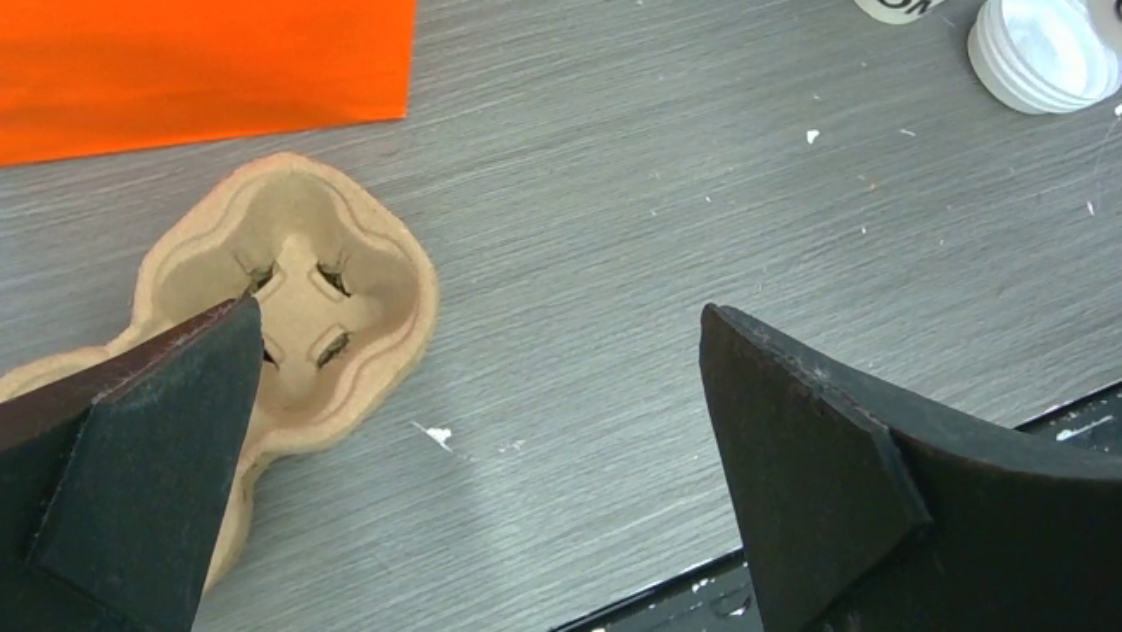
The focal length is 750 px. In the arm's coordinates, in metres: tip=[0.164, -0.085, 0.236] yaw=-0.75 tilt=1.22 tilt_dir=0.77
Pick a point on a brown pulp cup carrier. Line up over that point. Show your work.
Brown pulp cup carrier: at (285, 239)
Going straight down, the gripper lands at: (417, 423)
Gap right in the picture ≈ -0.064 m
Gap up in the picture ≈ 0.076 m
Picture right, in the arm's axes = (cos(yaw), sin(yaw)) = (cos(-0.75), sin(-0.75)) = (0.732, -0.682)
Picture up, in the arm's axes = (-sin(yaw), cos(yaw)) = (0.682, 0.732)
Move = gap right × picture right + gap up × picture up = -0.064 × (0.732, -0.682) + 0.076 × (0.682, 0.732) = (0.005, 0.099) m
Goal = tip + move = (0.164, -0.085) + (0.005, 0.099) = (0.169, 0.014) m
Distance to move = √(0.005² + 0.099²) = 0.099 m
Lined up before moving (within 0.02 m)? 0.099 ≥ 0.02, so no
